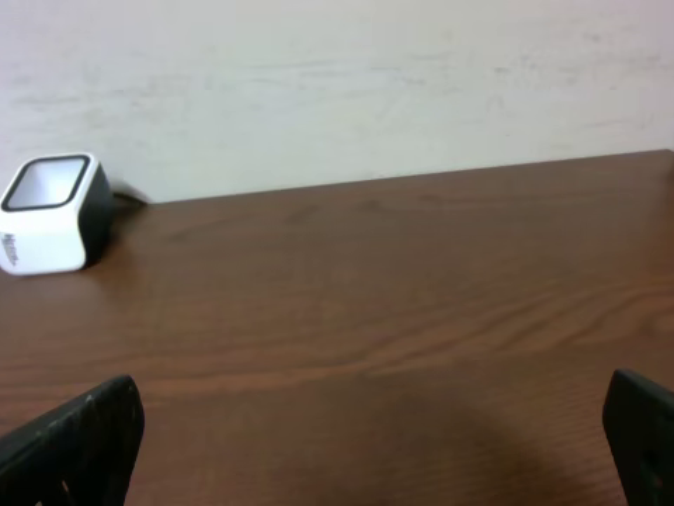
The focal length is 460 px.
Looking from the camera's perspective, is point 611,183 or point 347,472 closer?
point 347,472

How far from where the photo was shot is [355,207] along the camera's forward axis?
54.7 cm

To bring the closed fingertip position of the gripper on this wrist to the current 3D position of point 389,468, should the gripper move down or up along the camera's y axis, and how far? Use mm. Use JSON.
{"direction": "down", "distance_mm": 88}

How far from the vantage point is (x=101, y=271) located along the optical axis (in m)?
0.47

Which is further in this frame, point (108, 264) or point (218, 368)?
point (108, 264)

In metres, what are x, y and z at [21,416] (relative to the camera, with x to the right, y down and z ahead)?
(-0.213, 0.111, 0.321)

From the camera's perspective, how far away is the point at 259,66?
522 mm

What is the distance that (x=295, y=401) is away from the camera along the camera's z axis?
0.999 ft

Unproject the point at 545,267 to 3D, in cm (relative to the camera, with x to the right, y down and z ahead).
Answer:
(19.1, 1.4, 40.6)

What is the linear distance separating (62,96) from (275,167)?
0.25m

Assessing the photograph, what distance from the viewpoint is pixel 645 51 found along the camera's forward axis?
0.55 m

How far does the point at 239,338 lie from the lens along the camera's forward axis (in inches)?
14.38

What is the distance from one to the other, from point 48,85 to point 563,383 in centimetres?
58.7

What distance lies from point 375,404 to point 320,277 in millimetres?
156

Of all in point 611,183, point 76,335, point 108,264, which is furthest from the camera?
point 611,183

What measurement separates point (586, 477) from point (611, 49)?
525mm

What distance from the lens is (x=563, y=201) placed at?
51.4 centimetres

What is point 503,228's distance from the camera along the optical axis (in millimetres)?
472

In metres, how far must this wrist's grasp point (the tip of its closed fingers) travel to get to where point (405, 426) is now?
0.20

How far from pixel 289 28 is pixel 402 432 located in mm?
433

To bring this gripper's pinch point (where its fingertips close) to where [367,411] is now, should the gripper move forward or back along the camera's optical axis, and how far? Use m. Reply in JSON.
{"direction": "forward", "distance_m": 0.197}

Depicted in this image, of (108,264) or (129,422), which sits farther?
(108,264)

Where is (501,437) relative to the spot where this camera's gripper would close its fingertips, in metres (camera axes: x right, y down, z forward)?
(0.092, 0.076, 0.170)

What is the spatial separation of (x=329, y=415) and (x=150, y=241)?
1.075ft

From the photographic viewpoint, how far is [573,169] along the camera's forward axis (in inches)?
23.27

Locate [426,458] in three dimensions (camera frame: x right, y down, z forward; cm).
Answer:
(5.1, 11.8, 25.9)

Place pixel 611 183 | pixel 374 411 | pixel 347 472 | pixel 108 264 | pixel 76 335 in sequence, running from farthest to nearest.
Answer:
pixel 611 183 → pixel 108 264 → pixel 76 335 → pixel 374 411 → pixel 347 472
